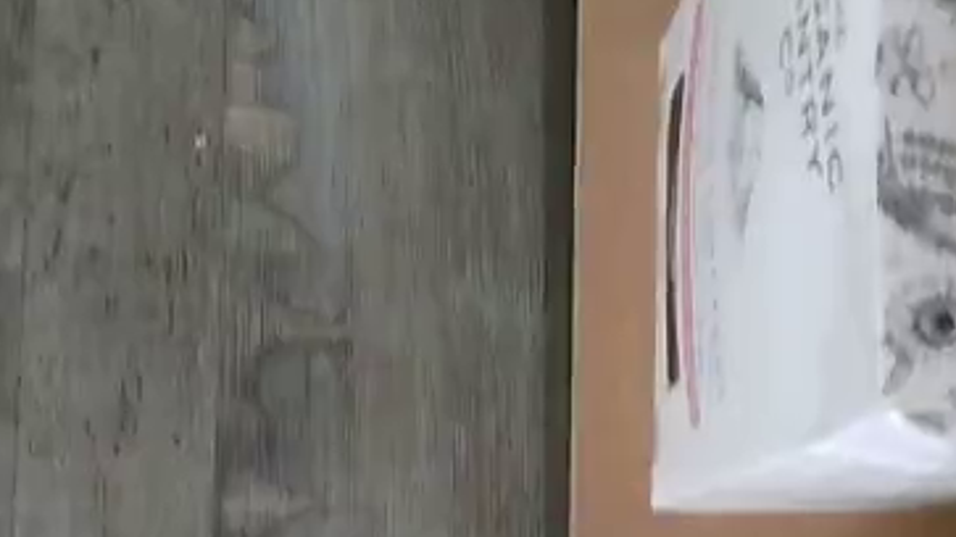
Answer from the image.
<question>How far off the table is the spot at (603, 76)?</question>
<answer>0.0 centimetres</answer>
